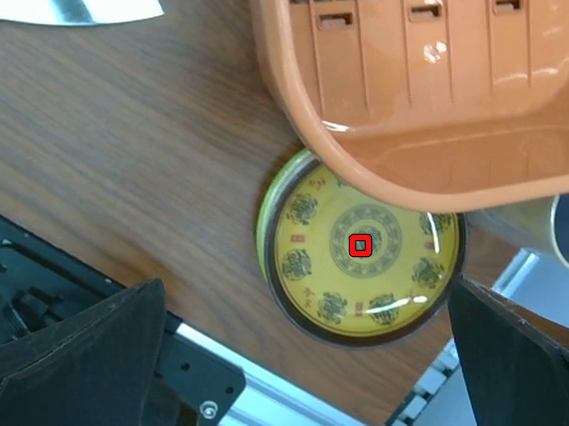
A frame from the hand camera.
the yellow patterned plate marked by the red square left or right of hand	right
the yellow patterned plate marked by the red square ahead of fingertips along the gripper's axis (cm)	13.8
